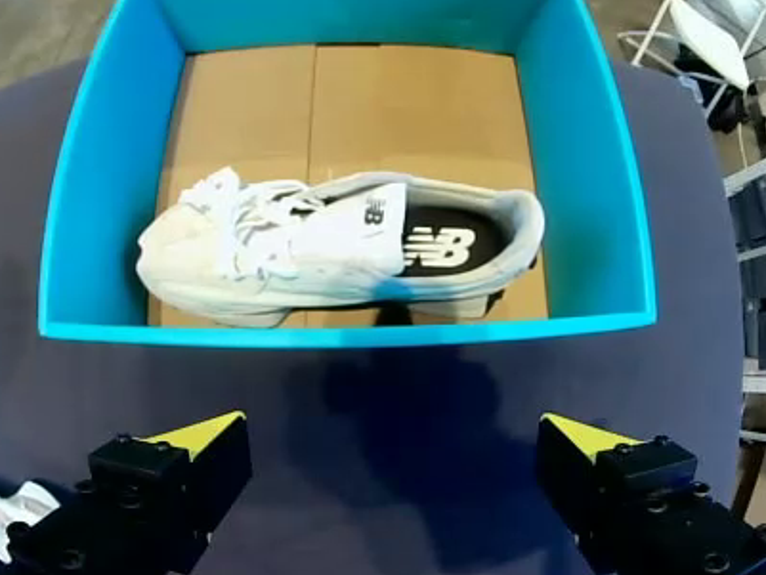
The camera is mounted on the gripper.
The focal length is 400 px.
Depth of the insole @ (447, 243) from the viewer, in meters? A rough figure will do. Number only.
0.29
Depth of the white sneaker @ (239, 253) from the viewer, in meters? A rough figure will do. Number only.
0.23
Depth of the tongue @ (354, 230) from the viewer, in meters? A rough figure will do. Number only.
0.22
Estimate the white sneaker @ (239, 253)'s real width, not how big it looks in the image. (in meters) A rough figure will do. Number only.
0.08
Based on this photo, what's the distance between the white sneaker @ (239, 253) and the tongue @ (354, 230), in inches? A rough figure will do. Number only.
3
